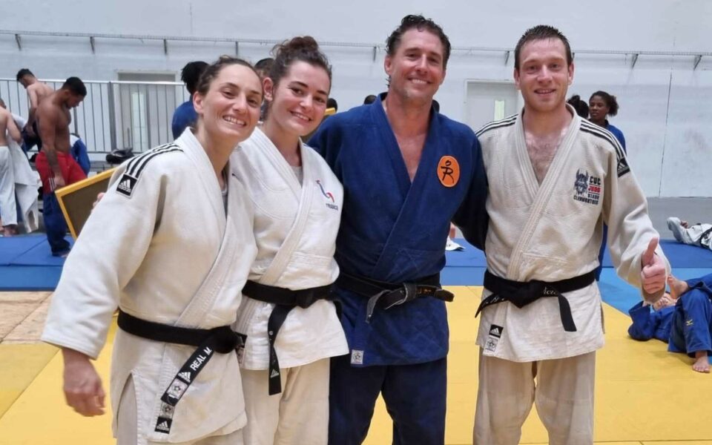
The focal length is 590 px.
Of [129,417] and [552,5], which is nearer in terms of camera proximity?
[129,417]

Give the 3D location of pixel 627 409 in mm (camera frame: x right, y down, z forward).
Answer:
(1435, 989, 3100)

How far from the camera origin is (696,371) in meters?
3.59

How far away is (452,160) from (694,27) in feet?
37.9

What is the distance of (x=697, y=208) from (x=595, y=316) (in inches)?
382

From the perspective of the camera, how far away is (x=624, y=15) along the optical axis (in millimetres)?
11008

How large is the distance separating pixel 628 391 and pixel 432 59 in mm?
2367

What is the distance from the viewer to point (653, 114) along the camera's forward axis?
11461mm

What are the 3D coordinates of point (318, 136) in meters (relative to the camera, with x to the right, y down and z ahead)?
(-0.14, -0.31, 2.14)

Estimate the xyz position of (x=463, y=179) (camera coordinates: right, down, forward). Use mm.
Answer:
(386, -152, 2098)

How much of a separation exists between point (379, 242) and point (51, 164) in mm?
4969

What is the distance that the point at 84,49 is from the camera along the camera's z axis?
978 cm

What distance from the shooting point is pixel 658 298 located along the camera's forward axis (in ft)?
6.83

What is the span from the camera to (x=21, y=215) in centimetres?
798

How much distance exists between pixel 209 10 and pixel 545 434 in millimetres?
9119

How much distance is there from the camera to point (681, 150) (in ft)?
38.3

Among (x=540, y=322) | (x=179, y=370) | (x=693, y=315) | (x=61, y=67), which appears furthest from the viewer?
(x=61, y=67)

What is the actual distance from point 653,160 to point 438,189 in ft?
36.9

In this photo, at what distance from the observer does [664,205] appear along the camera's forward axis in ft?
35.3

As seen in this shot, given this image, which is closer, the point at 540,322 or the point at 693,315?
the point at 540,322

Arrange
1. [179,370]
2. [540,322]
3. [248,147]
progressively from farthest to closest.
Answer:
[540,322] > [248,147] > [179,370]

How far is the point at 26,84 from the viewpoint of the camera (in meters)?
7.54
